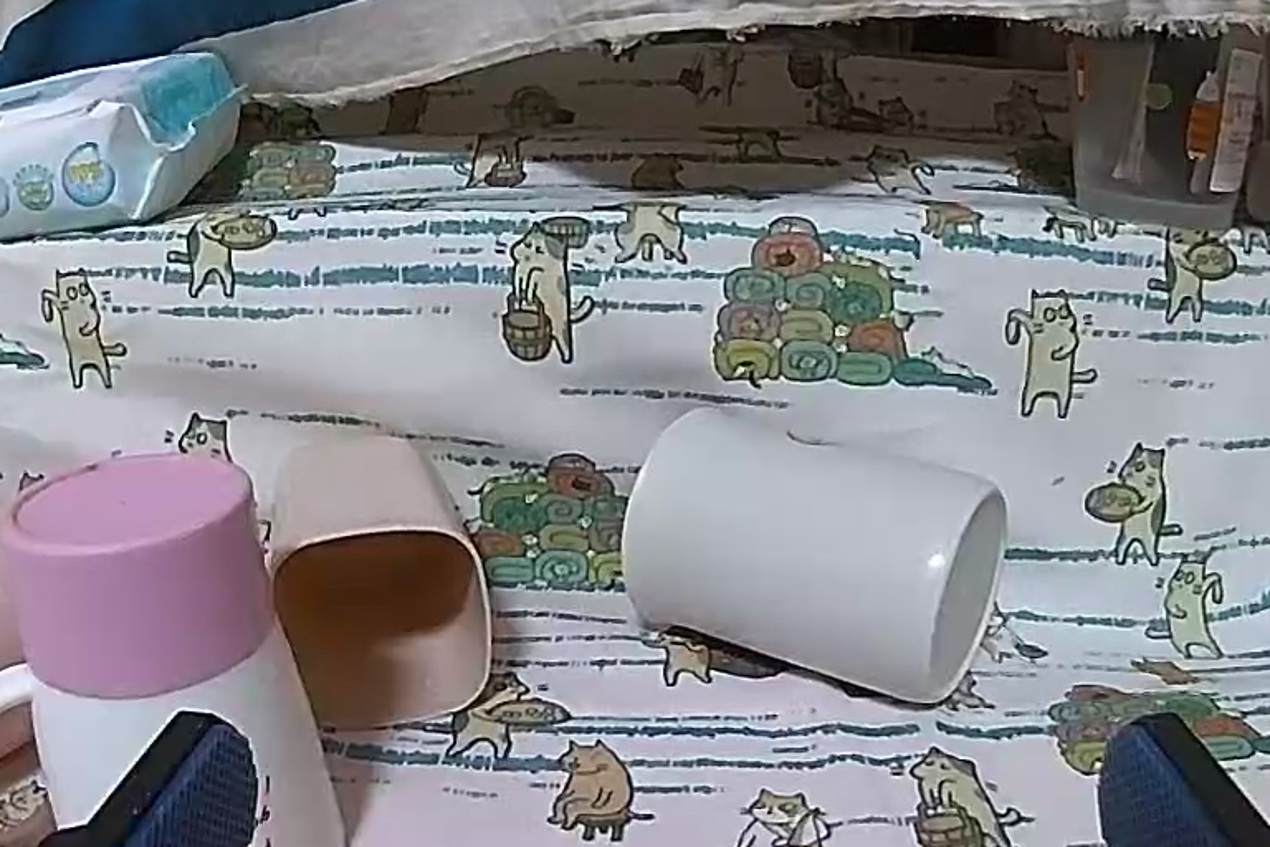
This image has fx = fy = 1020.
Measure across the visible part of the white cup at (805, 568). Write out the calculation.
Real span ≈ 7.3 cm
Opposite edges: (779, 659), (842, 446)
Span in pixels = sqrt((842 - 779)^2 + (659 - 446)^2) = 222 px
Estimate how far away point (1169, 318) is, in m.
0.386
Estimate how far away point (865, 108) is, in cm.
51.1
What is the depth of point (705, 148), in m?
0.468
